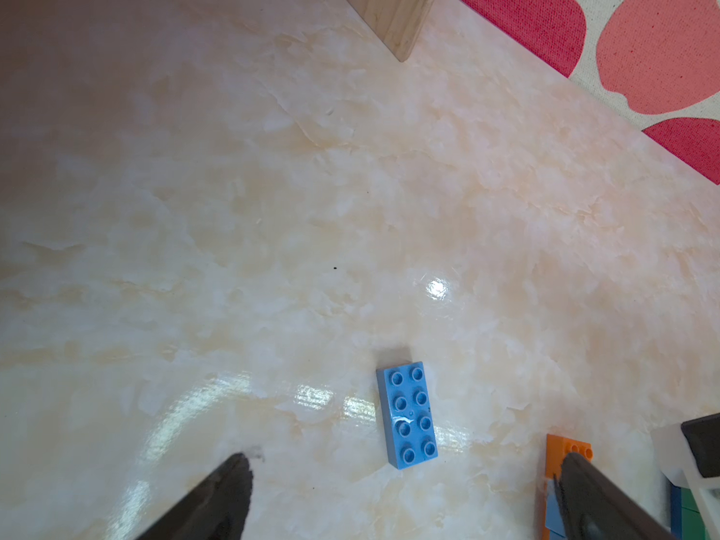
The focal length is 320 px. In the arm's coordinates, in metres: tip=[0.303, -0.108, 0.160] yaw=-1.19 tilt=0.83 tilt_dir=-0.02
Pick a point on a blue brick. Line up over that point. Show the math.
Blue brick: at (408, 414)
Where the gripper would land: (326, 418)
Gap right in the image ≈ 0.054 m
Gap up in the image ≈ 0.002 m
Image right, in the arm's axes = (cos(yaw), sin(yaw)) = (cos(-1.19), sin(-1.19)) = (0.372, -0.928)
Image up, in the arm's axes = (-sin(yaw), cos(yaw)) = (0.928, 0.372)
Move = gap right × image right + gap up × image up = 0.054 × (0.372, -0.928) + 0.002 × (0.928, 0.372) = (0.022, -0.049) m
Target = tip + move = (0.303, -0.108) + (0.022, -0.049) = (0.325, -0.157) m
Distance to move = √(0.022² + (-0.049)²) = 0.054 m
Already lined up (within 0.02 m)? 0.054 ≥ 0.02, so no
